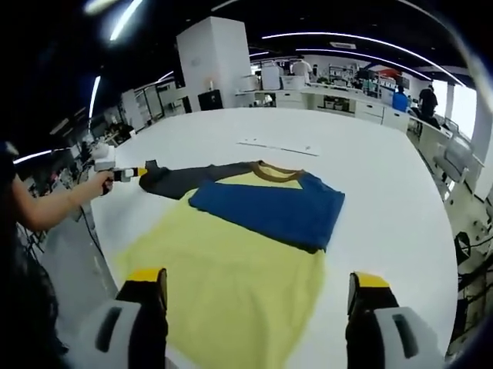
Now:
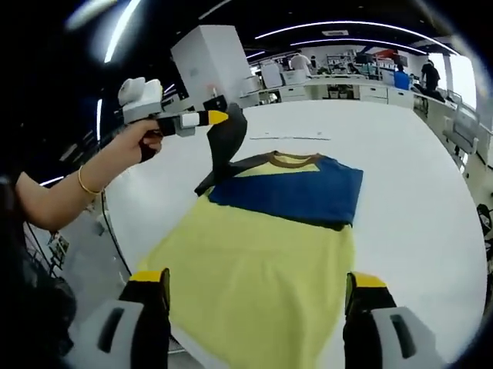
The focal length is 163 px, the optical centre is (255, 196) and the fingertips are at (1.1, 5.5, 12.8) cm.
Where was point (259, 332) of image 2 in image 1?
[228, 342]
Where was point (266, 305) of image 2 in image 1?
[237, 317]
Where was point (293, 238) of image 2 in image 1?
[266, 256]
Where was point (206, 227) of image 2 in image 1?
[183, 232]
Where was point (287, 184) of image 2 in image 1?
[268, 199]
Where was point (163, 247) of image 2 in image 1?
[141, 245]
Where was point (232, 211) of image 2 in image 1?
[210, 218]
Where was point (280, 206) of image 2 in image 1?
[257, 221]
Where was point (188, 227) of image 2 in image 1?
[166, 228]
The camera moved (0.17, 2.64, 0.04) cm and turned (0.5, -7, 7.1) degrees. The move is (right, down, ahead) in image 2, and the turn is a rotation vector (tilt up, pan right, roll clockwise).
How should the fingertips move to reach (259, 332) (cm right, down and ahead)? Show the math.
Match in image 1: (228, 342)
Lens distortion: too large to triangulate
Depth ≈ 14.3 cm
Right of the camera ≈ 0.5 cm
Down from the camera ≈ 16.1 cm
From the fingertips = (right, down, depth) − fingertips = (0.5, 16.1, 14.3) − (1.1, 5.5, 12.8) = (-0.6, 10.6, 1.5) cm
Would the fingertips close on that exact spot? no
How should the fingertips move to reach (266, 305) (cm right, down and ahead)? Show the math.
Match in image 1: (237, 317)
Lens distortion: too large to triangulate
Depth ≈ 16.8 cm
Right of the camera ≈ 1.5 cm
Down from the camera ≈ 13.4 cm
From the fingertips = (right, down, depth) − fingertips = (1.5, 13.4, 16.8) − (1.1, 5.5, 12.8) = (0.4, 7.9, 4.0) cm
Would the fingertips close on that exact spot? no
